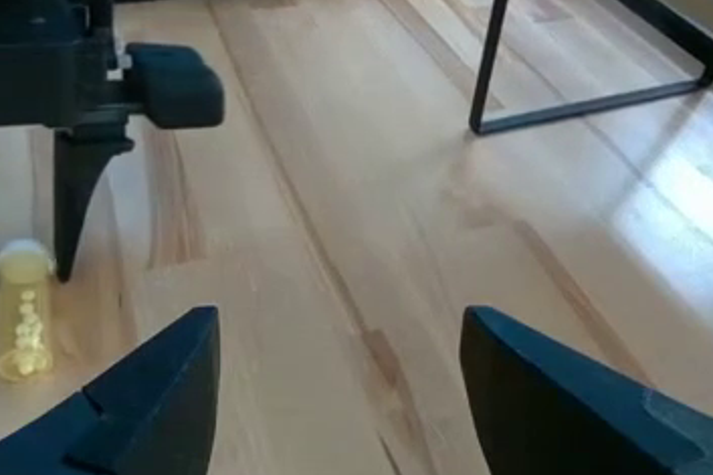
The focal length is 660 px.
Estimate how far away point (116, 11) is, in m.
0.508
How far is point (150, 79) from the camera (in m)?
0.291
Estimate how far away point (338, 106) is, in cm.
43.4
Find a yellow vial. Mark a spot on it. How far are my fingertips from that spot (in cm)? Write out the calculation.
Where the fingertips would meet: at (358, 338), depth ≈ 10.9 cm
Yellow vial: at (23, 263), depth ≈ 30.4 cm
Ahead = object depth - fingertip depth = 30.4 - 10.9 = 19.5 cm
Right of the fingertips ≈ -13.7 cm
Down from the fingertips ≈ -0.1 cm
Straight-line distance = √(ahead² + right² + down²) = √(19.5² + (-13.7)² + (-0.1)²) = 23.8 cm
